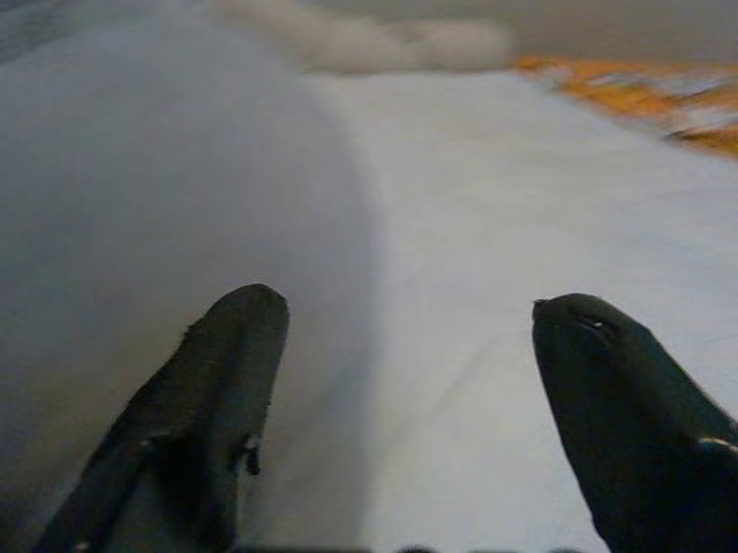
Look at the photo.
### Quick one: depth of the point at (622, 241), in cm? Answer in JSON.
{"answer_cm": 49.6}

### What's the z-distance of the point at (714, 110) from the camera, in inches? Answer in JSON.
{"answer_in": 36.1}

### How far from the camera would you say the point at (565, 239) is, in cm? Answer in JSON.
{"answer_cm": 49.2}

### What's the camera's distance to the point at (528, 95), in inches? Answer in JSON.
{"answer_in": 37.6}

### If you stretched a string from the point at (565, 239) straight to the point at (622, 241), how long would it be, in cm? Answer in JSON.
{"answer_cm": 6.3}

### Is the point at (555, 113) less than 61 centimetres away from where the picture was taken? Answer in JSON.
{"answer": false}

